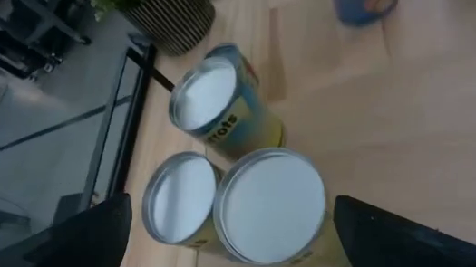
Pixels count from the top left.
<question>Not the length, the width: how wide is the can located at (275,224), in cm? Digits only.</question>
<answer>6.3</answer>
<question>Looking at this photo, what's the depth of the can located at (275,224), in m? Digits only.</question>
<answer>0.163</answer>
